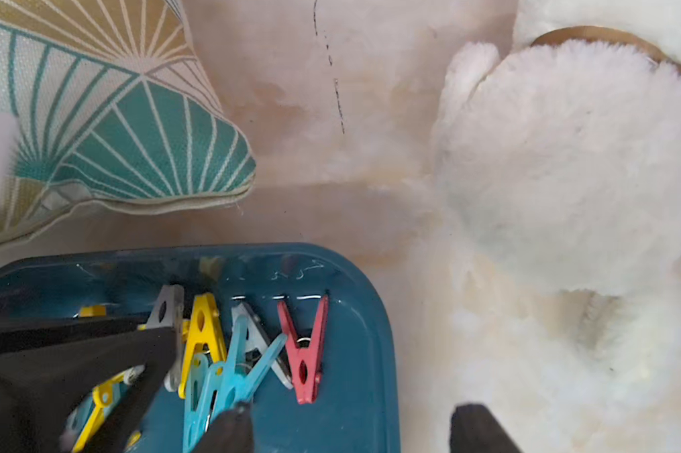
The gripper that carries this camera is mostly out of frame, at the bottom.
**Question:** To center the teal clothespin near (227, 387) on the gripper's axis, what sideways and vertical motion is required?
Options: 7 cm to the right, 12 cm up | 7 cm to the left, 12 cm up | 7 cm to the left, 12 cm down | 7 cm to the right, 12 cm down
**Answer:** 7 cm to the left, 12 cm down

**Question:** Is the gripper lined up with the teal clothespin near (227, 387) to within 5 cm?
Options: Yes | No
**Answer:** No

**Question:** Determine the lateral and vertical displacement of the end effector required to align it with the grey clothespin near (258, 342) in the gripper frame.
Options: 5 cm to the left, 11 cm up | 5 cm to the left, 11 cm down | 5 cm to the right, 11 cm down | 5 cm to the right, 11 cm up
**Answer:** 5 cm to the left, 11 cm down

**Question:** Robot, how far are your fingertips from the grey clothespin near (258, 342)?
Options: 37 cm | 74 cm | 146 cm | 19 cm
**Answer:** 19 cm

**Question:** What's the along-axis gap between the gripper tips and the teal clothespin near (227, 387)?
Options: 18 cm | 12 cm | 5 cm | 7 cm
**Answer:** 12 cm

